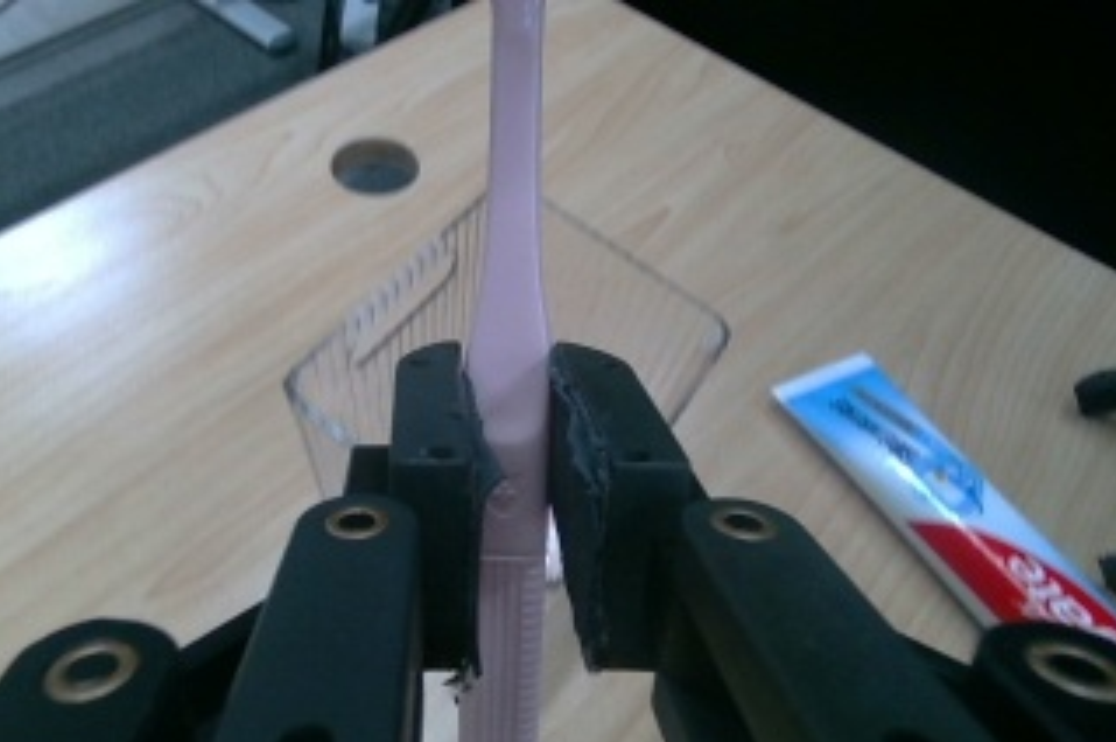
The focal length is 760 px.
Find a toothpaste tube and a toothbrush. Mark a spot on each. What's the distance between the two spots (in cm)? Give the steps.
Toothpaste tube: pixel (1002, 568), depth: about 28.6 cm
Toothbrush: pixel (505, 341), depth: about 9.7 cm
Offset in the image plane: about 21.1 cm
Depth offset = 28.6 - 9.7 = 18.9 cm
Straight-line distance = sqrt(offset in the image plane^2 + depth offset^2) = sqrt(21.1^2 + 18.9^2) = 28.3 cm
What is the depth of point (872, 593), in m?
0.305
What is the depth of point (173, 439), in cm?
32.1
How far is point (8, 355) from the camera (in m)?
0.338
